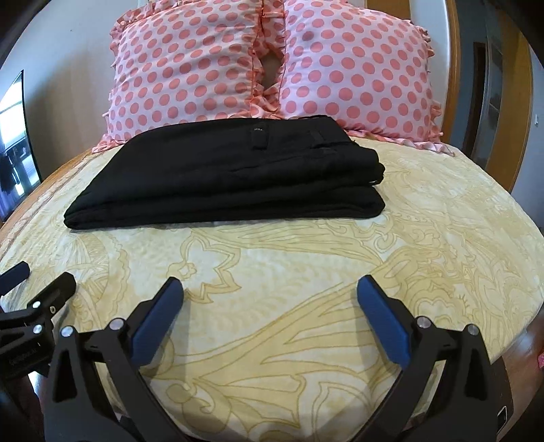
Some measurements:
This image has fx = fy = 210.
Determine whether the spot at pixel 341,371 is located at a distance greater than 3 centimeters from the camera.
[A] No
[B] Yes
B
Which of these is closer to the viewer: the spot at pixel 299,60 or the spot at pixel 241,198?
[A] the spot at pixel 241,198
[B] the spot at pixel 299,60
A
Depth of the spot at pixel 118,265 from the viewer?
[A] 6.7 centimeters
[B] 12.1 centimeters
B
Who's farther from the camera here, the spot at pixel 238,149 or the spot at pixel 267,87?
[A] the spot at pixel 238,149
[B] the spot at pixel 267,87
B
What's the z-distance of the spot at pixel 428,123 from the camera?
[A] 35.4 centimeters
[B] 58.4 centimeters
A
